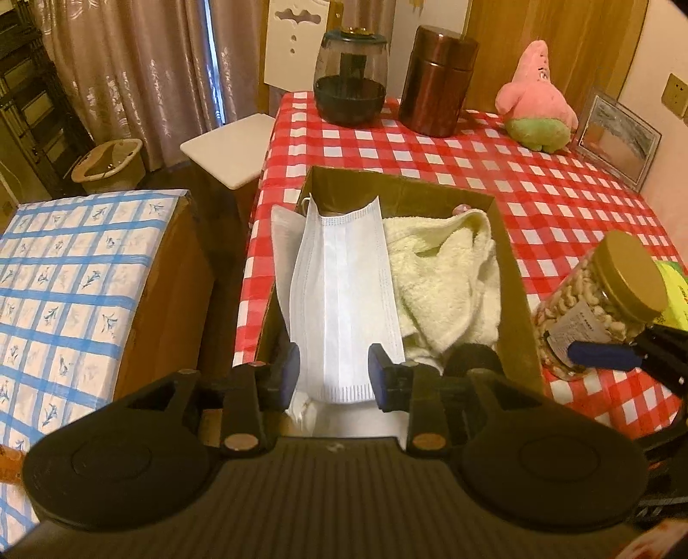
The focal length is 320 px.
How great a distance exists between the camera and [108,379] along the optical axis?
1.587ft

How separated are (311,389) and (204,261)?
951 mm

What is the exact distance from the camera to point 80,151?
1.37 meters

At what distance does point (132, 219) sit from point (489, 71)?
94.4cm

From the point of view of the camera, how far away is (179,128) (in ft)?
4.73

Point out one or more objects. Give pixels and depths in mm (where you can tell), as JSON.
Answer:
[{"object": "gold lid", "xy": [631, 276]}, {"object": "white pleated paper face mask", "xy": [342, 301], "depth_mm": 232}, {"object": "crumpled pale yellow fluffy towel", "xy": [443, 275], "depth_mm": 216}, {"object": "brown cardboard box", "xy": [512, 275], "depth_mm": 269}]

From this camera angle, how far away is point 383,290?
0.22 metres

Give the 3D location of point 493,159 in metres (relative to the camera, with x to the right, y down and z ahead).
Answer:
(0.277, -0.198, 0.492)

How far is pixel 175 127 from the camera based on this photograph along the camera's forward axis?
143.2cm

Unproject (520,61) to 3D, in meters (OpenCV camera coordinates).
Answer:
(0.389, -0.442, 0.481)

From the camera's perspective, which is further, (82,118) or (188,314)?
(82,118)

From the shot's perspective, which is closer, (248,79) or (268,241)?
(268,241)

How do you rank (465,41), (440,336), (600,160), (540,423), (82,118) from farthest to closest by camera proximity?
1. (82,118)
2. (600,160)
3. (465,41)
4. (440,336)
5. (540,423)

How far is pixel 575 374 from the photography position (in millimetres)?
247

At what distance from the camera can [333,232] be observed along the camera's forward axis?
28.2cm

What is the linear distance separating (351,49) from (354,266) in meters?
0.38

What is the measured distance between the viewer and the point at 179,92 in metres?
1.28

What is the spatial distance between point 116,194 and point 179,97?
82.3cm
